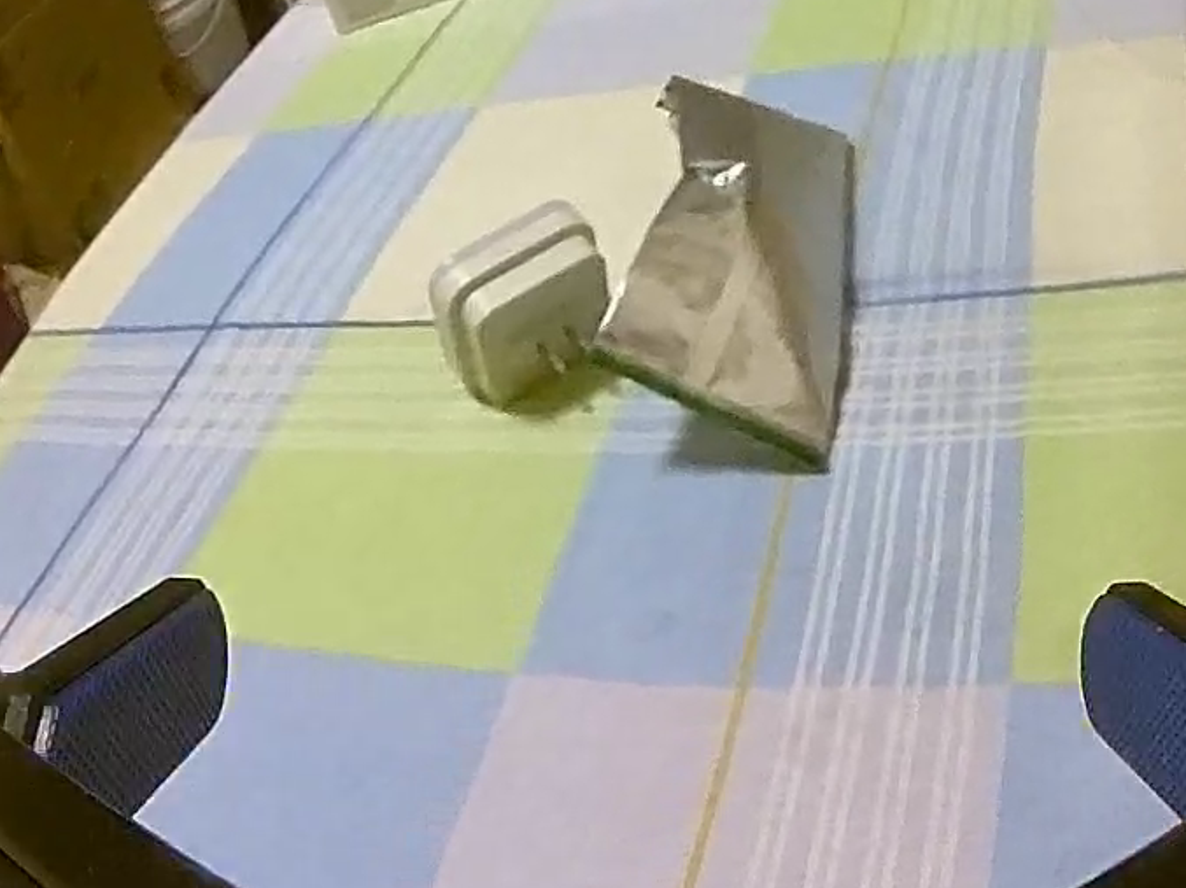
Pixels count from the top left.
[request] Which of the white plug adapter or the silver foil pouch would a right-to-left scan of the image pass over first?
[reply] The silver foil pouch
[request] If the arm swaps the places of the white plug adapter and the silver foil pouch, which way does the silver foil pouch travel in the image, right or left?
[reply] Left
